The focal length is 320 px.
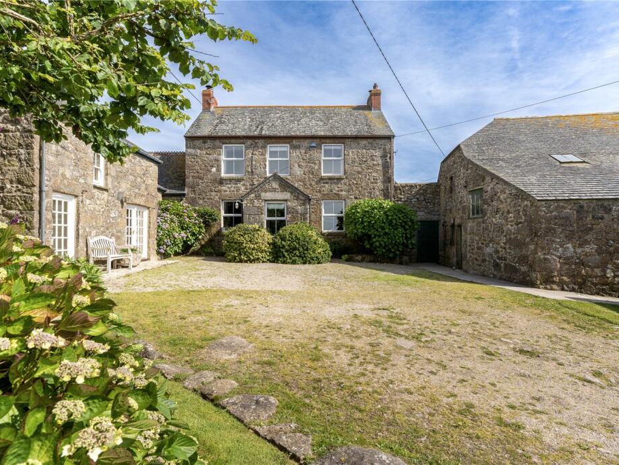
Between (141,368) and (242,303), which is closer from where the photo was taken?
(141,368)

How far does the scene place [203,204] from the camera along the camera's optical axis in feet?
56.3

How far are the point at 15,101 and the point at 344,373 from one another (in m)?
4.40

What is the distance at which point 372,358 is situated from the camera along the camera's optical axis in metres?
4.19

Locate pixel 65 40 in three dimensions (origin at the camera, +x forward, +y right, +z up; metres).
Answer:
(2.42, -1.87, 1.46)

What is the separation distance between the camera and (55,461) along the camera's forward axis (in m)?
0.79

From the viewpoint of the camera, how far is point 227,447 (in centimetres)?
231

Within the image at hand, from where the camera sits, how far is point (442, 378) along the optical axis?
372 centimetres

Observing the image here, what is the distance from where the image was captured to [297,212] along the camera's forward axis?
16.1 m

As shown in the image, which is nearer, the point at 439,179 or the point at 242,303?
the point at 242,303

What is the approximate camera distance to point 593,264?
9.49 m

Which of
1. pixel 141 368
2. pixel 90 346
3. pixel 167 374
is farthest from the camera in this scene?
pixel 167 374

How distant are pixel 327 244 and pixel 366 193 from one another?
13.1 feet

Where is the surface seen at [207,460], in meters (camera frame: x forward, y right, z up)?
(2.08, -0.67, -1.48)

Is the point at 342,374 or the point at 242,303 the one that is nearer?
the point at 342,374

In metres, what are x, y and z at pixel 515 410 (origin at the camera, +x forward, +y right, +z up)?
(3.14, 1.97, -1.70)

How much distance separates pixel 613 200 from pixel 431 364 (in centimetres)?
944

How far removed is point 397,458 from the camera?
231cm

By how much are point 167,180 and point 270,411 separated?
61.0 ft

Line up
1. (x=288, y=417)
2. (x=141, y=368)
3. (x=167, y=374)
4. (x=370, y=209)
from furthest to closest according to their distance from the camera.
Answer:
1. (x=370, y=209)
2. (x=167, y=374)
3. (x=288, y=417)
4. (x=141, y=368)

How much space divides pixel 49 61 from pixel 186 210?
1471 centimetres

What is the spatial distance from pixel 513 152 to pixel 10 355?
51.0 feet

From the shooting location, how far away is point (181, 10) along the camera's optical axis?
2700 millimetres
